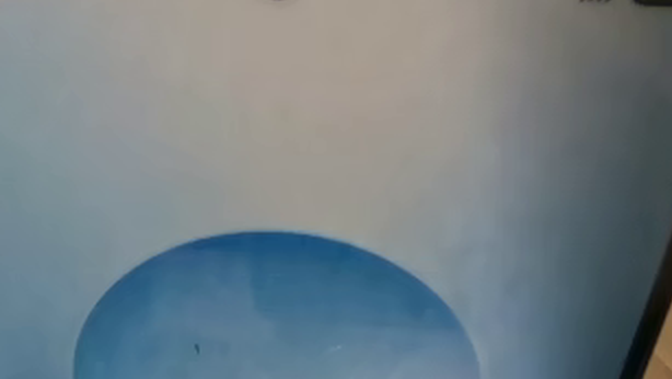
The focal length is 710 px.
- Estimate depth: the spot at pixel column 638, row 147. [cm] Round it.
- 7 cm
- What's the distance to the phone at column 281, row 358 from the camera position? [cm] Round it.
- 8 cm
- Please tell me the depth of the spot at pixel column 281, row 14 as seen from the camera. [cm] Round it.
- 6 cm
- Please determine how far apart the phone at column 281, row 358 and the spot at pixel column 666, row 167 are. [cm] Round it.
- 4 cm
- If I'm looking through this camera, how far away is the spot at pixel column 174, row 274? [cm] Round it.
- 7 cm
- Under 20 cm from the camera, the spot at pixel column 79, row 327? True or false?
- true
